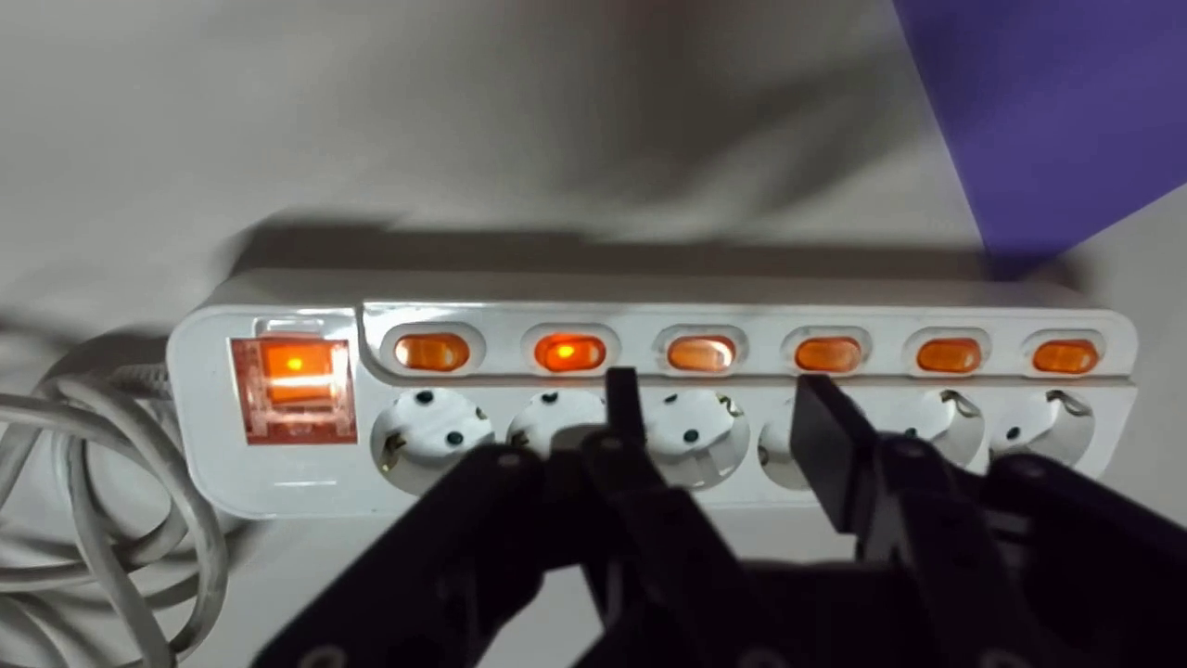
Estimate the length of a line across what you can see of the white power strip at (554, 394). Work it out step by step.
Physical span: about 31.3 cm
Opposite edges: (173, 394), (1135, 394)
Span in the image = 1135 - 173 = 962 px
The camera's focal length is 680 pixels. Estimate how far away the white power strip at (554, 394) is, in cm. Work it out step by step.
Depth = focal length * physical span / span in the image = 680 * 31.3 / 962 = 22.1 cm
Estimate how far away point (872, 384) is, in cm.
22.5
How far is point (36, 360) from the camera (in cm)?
23.1
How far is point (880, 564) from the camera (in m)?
0.100
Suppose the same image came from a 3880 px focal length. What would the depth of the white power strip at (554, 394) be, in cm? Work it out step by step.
Depth = focal length * physical span / span in the image = 3880 * 31.3 / 962 = 126.2 cm
